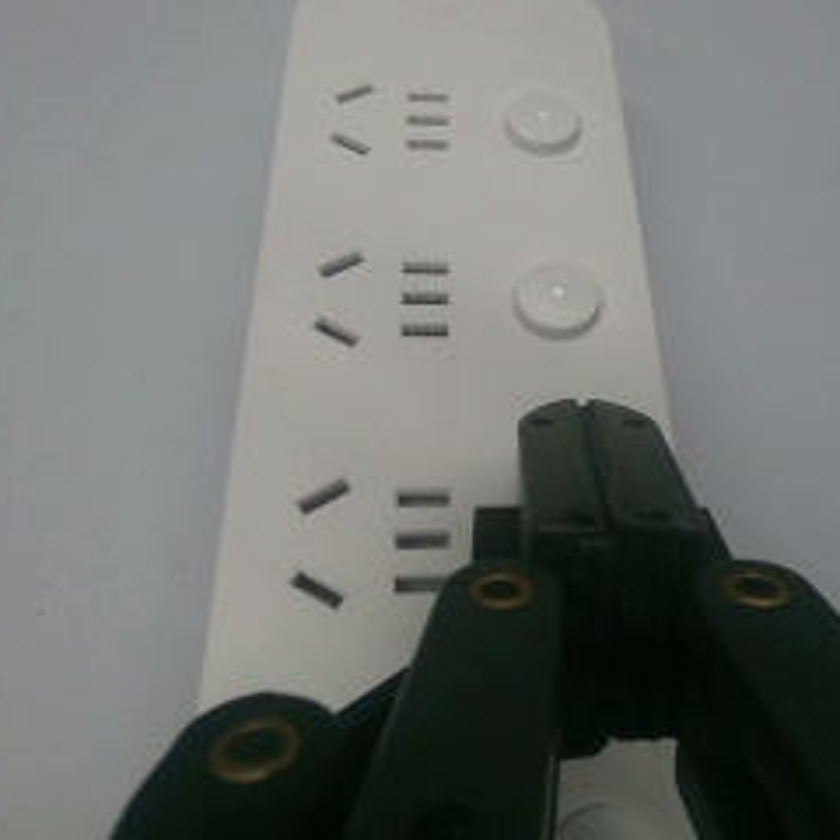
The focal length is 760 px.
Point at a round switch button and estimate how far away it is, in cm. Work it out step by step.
Position in the image: (540, 113)
Opposite edges: (505, 124), (579, 124)
Size in the image = 579 − 505 = 74 px
Actual size ≈ 1.4 cm
Distance from the camera = focal length × actual size / size in the image = 760 × 1.4 / 74 = 14.4 cm
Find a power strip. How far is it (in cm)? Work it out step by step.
Position in the image: (453, 306)
Opposite edges: (248, 333), (664, 389)
Size in the image = √((664 − 248)² + (389 − 333)²) = 420 px
Actual size ≈ 6.8 cm
Distance from the camera = focal length × actual size / size in the image = 760 × 6.8 / 420 = 12.3 cm
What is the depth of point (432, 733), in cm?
5.5
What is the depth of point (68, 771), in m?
0.119
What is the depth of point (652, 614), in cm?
7.4
